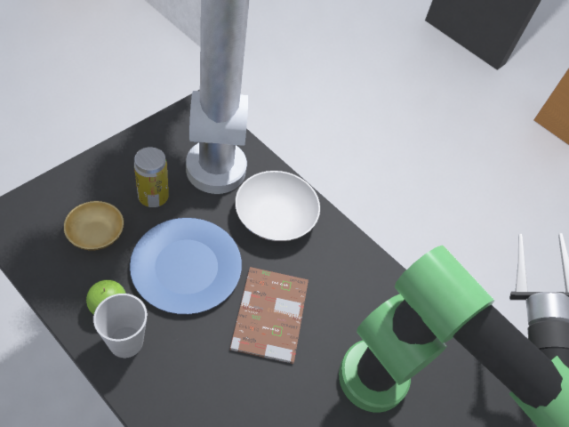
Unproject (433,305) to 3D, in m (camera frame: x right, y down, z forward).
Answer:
(0.203, 0.125, 0.805)

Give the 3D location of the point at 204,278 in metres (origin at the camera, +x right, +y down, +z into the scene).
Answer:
(-0.153, 0.125, 1.133)

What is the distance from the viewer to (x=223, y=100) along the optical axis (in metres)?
1.062

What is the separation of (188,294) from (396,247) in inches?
50.88

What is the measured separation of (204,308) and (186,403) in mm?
172

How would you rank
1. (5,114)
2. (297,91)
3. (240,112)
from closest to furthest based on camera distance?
(240,112)
(5,114)
(297,91)

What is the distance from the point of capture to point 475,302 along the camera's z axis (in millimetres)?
789

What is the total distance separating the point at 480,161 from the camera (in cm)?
256.7

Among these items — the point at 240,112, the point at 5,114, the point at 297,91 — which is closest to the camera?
the point at 240,112

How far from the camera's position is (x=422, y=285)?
814 mm

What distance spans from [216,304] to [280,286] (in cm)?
13.0

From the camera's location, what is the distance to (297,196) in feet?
4.132

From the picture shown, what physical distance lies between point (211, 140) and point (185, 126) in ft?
0.767

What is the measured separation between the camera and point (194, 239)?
1.179m

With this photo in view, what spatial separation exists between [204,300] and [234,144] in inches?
12.08

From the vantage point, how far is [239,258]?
1156mm

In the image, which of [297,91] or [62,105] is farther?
[297,91]

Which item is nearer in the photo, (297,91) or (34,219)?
(34,219)

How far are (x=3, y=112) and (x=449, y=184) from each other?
184.7 centimetres

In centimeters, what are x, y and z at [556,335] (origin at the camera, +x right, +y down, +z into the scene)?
(40.3, 18.1, 87.3)

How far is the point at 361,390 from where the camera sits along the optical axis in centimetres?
101.6

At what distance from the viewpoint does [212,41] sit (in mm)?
952

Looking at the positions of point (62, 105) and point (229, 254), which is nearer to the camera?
point (229, 254)
